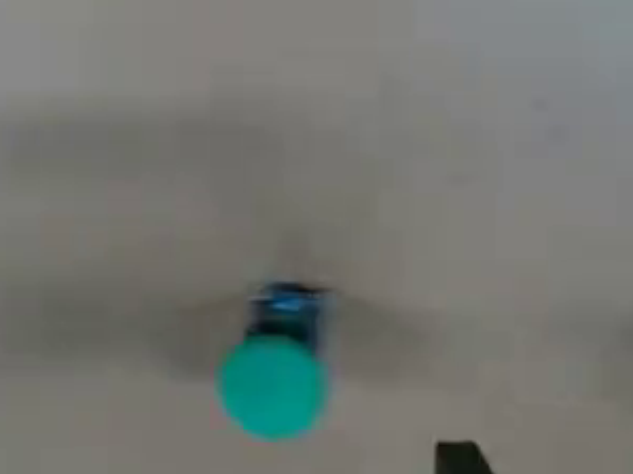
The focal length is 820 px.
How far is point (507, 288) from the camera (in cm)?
34.9
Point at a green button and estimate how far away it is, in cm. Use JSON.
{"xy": [274, 381], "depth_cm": 29.2}
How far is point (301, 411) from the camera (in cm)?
29.2
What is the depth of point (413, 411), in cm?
36.2
